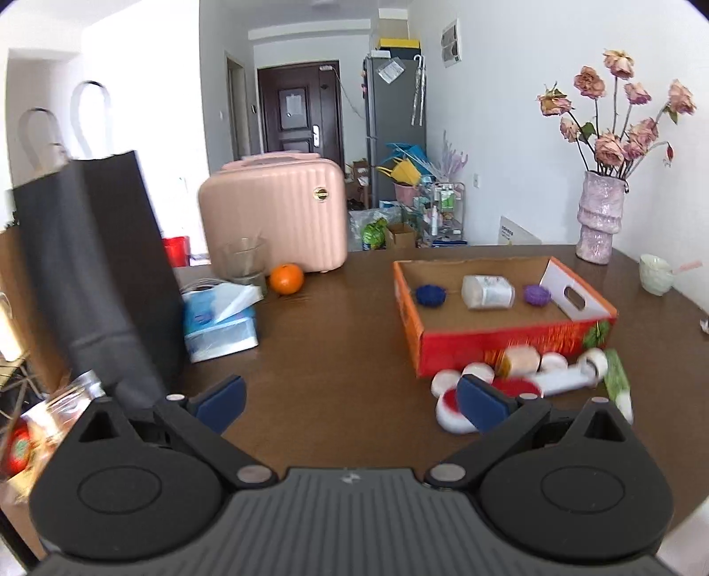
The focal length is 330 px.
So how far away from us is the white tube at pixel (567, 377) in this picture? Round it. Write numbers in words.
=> fourteen inches
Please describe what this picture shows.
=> The picture shows a brown table in a home, holding a pink case, an open red box, a vase of flowers and various small items, with a black gripper in the foreground.
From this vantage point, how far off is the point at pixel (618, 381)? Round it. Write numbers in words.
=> thirteen inches
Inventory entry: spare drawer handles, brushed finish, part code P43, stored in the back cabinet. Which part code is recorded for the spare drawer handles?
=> P43
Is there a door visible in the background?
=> Yes, a dark door is visible in the background.
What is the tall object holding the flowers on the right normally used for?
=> Displaying flowers
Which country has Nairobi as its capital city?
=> Nairobi is the capital city of Kenya.
